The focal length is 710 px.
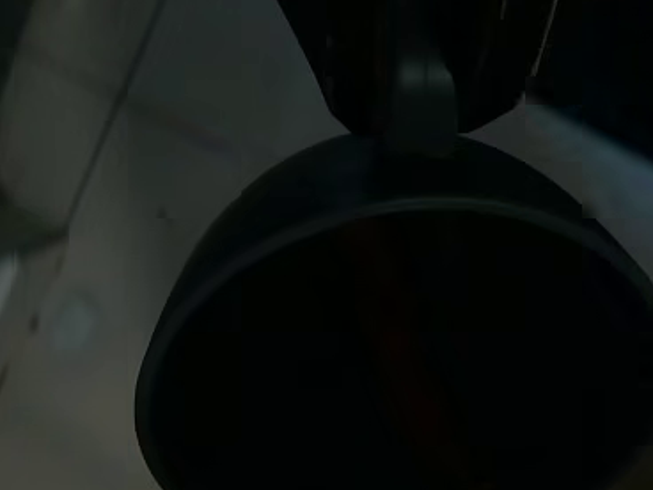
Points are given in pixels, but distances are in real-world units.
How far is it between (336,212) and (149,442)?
0.049 m

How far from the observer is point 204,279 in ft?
0.274

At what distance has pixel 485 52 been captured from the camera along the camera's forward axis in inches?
3.13

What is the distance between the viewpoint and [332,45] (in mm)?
81

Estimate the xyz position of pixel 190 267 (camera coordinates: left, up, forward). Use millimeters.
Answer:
(18, -3, 92)

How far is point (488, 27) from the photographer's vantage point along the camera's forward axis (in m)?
0.078

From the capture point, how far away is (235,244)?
0.082 m

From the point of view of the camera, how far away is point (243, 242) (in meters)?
0.080

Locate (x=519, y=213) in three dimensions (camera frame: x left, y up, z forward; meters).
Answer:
(-0.020, 0.003, 0.074)

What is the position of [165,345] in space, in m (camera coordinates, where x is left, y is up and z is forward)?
(0.020, -0.013, 0.091)

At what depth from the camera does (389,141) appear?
0.082 metres

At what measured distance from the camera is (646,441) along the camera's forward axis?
106 millimetres

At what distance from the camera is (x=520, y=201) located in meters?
0.075
